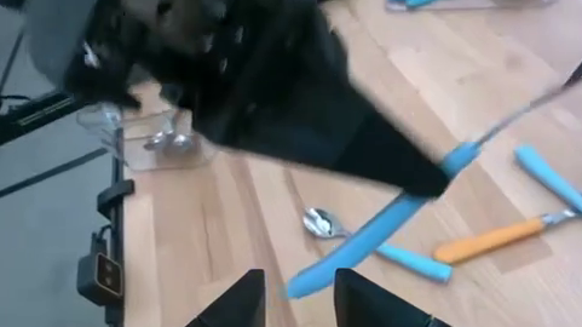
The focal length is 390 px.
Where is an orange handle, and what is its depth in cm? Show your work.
Location: (456, 251)
Endpoints: (435, 257), (543, 226)
Size in pixels = √((543 - 435)² + (257 - 226)²) = 112 px
Physical size ≈ 9.8 cm
Distance = focal length × physical size / size in pixels = 390 × 9.8 / 112 = 34.1 cm
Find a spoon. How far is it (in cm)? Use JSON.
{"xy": [322, 222], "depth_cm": 41.5}
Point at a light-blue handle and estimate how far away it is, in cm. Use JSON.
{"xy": [531, 161], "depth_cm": 38.3}
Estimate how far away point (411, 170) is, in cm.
13.6
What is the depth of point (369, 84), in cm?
53.1
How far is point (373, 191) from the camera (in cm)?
43.1
